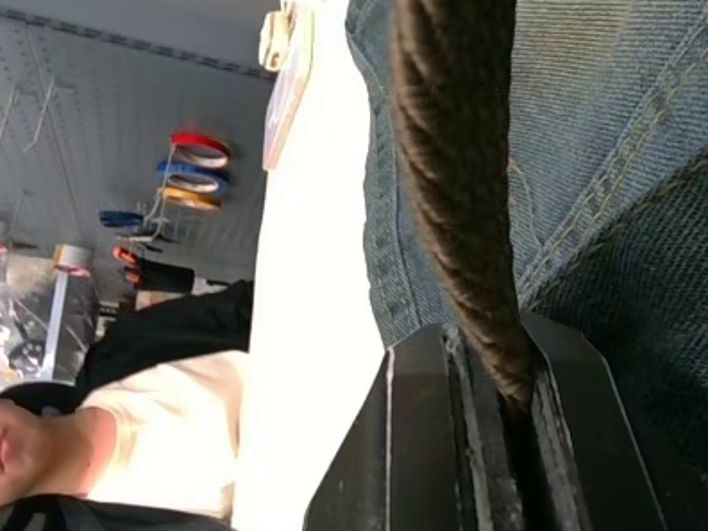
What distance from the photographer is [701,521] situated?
0.189ft

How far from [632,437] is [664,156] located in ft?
0.182

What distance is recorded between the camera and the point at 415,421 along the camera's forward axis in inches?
2.57

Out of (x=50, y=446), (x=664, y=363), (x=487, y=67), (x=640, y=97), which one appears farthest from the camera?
(x=50, y=446)

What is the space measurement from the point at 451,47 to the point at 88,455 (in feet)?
3.312

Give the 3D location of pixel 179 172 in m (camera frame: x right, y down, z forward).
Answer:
(-0.270, -0.145, 1.127)

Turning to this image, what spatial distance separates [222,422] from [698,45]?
912 mm

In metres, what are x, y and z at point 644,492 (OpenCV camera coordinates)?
(0.026, 0.020, 0.058)

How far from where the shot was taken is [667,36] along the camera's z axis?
0.379 feet

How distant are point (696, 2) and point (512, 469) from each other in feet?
0.290

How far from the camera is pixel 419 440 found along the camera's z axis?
63 mm

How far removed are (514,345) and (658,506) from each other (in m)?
0.022

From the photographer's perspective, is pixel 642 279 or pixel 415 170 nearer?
pixel 415 170

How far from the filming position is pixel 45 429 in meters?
0.950

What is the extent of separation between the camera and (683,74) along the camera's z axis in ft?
0.351

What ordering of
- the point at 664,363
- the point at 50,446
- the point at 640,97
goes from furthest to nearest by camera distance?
the point at 50,446
the point at 640,97
the point at 664,363

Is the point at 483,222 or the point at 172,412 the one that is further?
the point at 172,412

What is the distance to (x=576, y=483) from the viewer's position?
58 mm

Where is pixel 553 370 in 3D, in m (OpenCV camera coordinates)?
(0.021, 0.011, 0.072)

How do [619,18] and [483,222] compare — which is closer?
[483,222]

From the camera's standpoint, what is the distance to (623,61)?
0.422ft

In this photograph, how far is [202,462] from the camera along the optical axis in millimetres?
949
